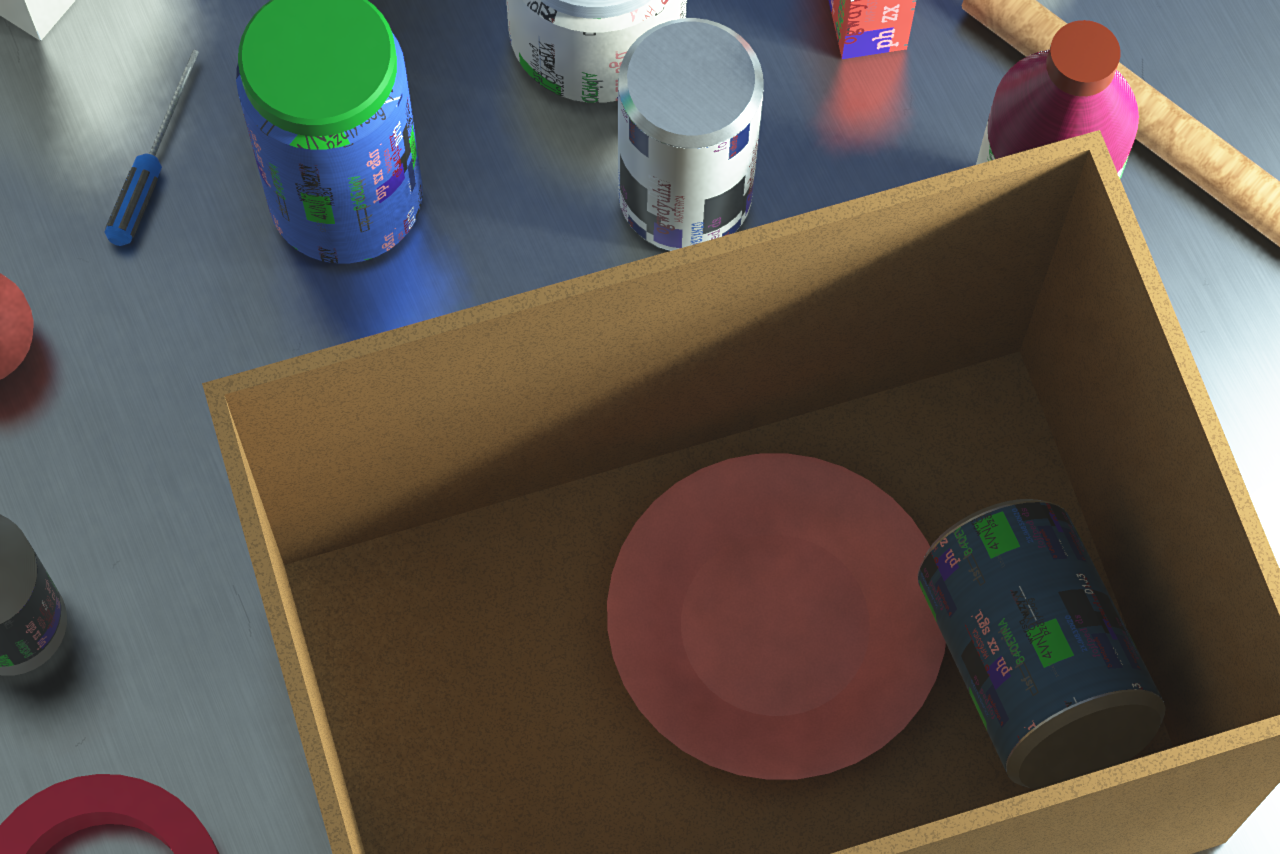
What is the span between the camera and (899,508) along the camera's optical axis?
1.323 metres

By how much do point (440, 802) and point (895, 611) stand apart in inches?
8.90

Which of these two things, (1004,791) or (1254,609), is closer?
(1254,609)

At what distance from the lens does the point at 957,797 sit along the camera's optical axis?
1.296 metres

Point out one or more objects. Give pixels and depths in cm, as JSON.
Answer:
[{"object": "jar", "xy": [330, 126], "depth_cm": 125.7}, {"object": "can", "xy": [688, 132], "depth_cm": 128.2}]

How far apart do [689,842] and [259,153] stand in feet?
1.213

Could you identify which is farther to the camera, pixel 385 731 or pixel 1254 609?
pixel 385 731

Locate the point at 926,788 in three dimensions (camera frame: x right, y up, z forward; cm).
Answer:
(13.0, -16.4, 129.8)

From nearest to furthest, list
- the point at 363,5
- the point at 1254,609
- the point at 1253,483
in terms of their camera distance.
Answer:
the point at 1254,609 < the point at 363,5 < the point at 1253,483

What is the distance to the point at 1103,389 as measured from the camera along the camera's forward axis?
125.2 centimetres

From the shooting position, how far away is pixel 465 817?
129.1 cm

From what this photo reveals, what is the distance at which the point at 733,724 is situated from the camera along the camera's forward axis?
51.12 inches

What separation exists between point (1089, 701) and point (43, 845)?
467 mm

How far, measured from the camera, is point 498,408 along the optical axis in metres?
1.234

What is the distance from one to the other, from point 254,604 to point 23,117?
0.283m

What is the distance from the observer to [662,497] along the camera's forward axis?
4.343 feet

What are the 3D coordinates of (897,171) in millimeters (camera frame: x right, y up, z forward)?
(127, 126, 1412)

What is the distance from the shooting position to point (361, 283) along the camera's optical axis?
4.553 ft
